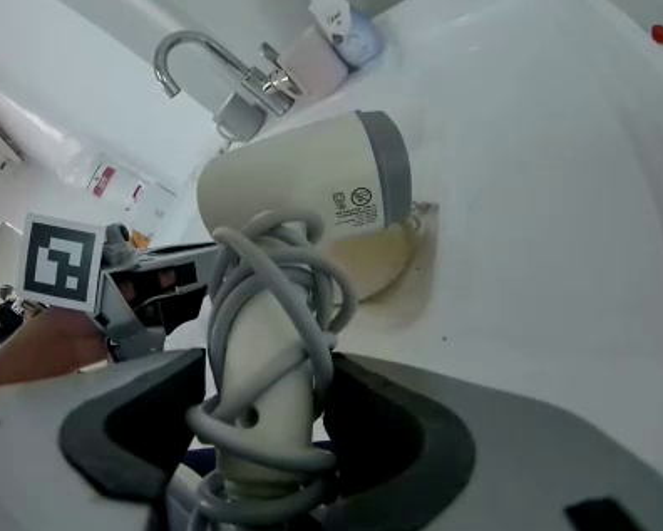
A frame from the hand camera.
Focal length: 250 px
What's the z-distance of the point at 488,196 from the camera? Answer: 0.177 m
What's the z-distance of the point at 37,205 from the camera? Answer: 1.770 m
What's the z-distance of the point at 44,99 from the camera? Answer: 0.567 m
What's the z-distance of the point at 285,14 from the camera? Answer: 0.395 m
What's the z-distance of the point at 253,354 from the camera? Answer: 0.079 m
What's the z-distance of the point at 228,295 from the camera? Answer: 0.086 m
